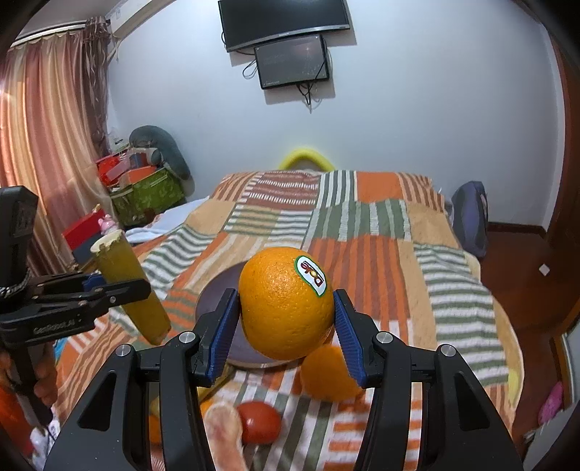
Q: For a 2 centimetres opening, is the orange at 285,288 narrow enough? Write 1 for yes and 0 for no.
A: 0
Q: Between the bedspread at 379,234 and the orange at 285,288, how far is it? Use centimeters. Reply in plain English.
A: Around 33.9 centimetres.
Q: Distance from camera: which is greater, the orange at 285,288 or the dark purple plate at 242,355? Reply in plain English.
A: It's the dark purple plate.
